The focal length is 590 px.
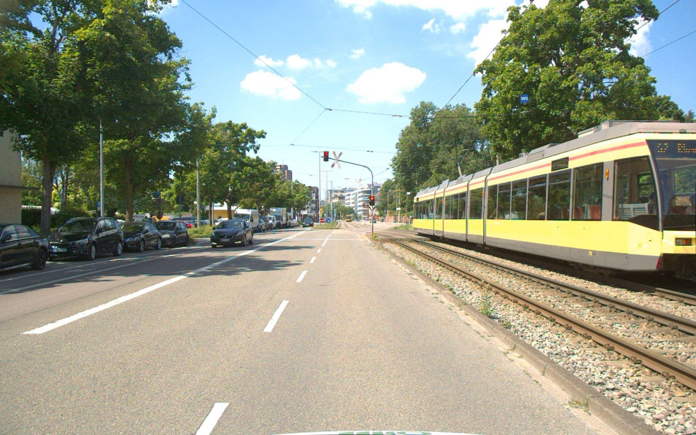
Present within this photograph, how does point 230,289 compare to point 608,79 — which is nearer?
point 230,289

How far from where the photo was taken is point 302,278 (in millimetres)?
14593

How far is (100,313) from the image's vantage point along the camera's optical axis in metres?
9.16

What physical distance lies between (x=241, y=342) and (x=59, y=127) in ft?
72.4

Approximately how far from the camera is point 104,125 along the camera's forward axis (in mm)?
28881

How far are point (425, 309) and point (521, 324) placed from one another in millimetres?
1750

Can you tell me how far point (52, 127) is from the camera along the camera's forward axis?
26.2m

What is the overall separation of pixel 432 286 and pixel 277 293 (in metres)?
3.52

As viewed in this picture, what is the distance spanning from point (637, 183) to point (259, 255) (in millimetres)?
13681

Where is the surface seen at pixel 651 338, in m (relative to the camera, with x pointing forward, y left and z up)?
(7.80, -3.97, -1.58)

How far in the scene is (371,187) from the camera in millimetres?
45767

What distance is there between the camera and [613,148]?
12.8 metres

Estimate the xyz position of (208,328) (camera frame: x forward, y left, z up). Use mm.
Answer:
(7973, 1970, -1489)

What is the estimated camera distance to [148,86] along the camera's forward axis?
27420mm

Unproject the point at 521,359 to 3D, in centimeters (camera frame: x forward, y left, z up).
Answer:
(632, -182, -150)

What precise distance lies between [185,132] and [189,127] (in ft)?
8.19

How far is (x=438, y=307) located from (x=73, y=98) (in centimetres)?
2028

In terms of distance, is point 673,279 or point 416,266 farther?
point 416,266

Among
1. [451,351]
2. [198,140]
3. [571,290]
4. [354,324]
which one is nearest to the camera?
[451,351]

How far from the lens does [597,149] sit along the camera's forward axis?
1358 cm

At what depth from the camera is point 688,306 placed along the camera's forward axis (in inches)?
404

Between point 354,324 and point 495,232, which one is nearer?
point 354,324

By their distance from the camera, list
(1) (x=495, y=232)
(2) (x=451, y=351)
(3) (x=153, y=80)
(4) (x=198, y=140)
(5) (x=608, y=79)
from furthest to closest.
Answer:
(4) (x=198, y=140) → (5) (x=608, y=79) → (3) (x=153, y=80) → (1) (x=495, y=232) → (2) (x=451, y=351)
